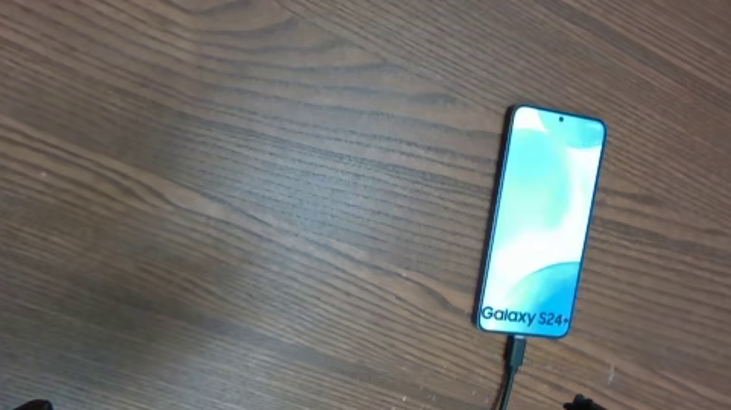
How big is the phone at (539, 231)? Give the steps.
Actual span ≈ 15.6 cm
Endpoints: (522, 335), (560, 112)
Span in the image = √((560 − 522)² + (335 − 112)²) = 226 px
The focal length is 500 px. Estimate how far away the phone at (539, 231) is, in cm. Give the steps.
Distance = focal length × actual span / span in the image = 500 × 15.6 / 226 = 34.5 cm
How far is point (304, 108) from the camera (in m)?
0.31
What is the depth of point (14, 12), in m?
0.27
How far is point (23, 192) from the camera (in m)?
0.28
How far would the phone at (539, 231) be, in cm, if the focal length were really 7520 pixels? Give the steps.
Distance = focal length × actual span / span in the image = 7520 × 15.6 / 226 = 519.1 cm
